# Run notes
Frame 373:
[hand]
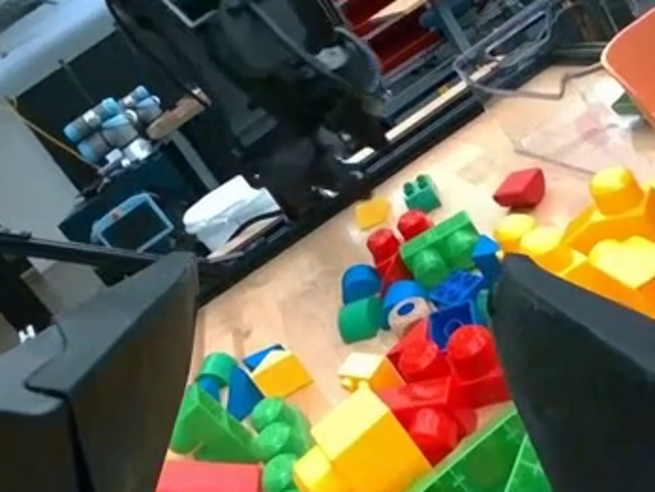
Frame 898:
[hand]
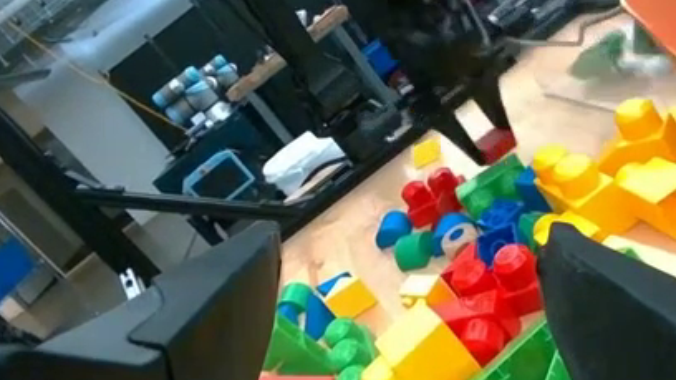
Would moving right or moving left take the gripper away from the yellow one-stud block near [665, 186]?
left
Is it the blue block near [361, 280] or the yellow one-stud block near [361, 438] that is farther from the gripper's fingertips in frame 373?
the blue block
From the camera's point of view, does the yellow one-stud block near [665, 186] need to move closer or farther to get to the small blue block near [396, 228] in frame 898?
farther
